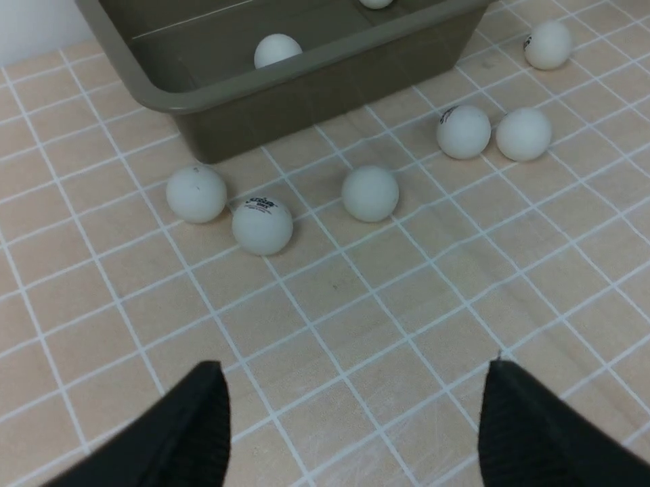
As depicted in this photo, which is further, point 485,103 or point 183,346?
point 485,103

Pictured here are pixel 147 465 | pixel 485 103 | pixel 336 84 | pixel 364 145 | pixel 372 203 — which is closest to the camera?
pixel 147 465

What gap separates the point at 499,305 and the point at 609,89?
25.3cm

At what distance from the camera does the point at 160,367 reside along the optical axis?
374 mm

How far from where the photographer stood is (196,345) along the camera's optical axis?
382 millimetres

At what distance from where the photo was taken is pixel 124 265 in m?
0.416

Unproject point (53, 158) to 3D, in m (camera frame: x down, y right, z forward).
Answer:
(-0.064, -0.205, 0.471)

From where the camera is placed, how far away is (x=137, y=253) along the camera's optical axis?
42.2cm

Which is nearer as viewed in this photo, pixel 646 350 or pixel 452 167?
pixel 646 350

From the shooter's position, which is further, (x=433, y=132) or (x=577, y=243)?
(x=433, y=132)

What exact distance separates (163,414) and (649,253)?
0.422m

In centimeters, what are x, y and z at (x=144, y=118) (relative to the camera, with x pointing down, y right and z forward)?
(-10.1, -14.4, 49.8)

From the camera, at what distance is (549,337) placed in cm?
38.8

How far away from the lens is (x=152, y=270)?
1.357 feet

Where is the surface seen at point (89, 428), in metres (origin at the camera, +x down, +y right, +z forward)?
(0.105, -0.133, 0.351)

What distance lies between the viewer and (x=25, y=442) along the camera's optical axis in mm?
346

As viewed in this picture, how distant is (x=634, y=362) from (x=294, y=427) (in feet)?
0.711

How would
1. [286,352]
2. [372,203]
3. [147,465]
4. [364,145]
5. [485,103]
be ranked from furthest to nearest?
[485,103] → [364,145] → [372,203] → [286,352] → [147,465]

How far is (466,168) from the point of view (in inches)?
18.60

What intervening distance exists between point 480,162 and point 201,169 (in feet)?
0.702

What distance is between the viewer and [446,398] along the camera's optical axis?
36.3 centimetres

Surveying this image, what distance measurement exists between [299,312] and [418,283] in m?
0.083

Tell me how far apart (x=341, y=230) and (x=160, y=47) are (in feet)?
0.830
